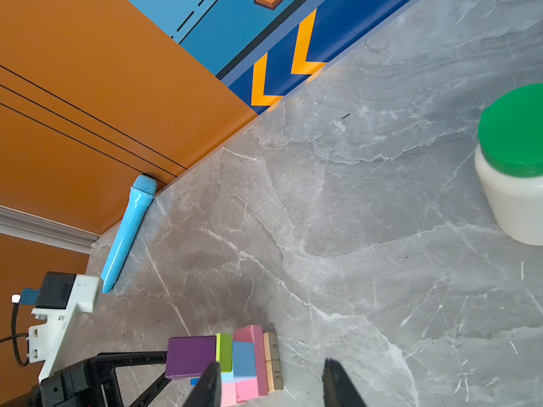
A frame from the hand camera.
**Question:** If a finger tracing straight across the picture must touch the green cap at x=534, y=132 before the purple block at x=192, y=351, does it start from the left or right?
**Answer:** right

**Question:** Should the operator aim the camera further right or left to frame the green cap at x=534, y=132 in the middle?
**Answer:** right

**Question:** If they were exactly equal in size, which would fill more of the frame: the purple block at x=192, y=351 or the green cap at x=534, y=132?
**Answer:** the green cap

